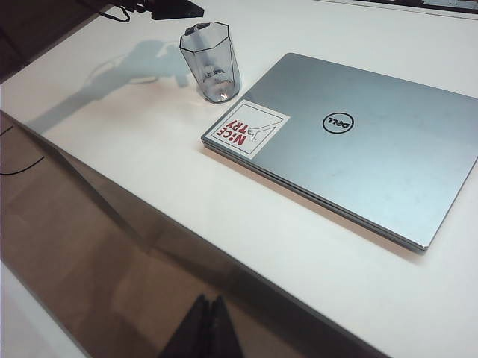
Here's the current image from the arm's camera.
Input: Before I do anything, I need to know how wide the cup at (211, 60) is.
(A) 7.2 centimeters
(B) 4.5 centimeters
(C) 11.6 centimeters
Output: (A)
Input: The cup at (211, 60) or the laptop at (358, 142), which one's closer?
(A) the laptop
(B) the cup
Output: (A)
Input: How far back from the lens is the white-and-red sticker at (245, 128)?
(A) 32.3 centimeters
(B) 74.1 centimeters
(C) 112.1 centimeters
(D) 48.9 centimeters
Output: (D)
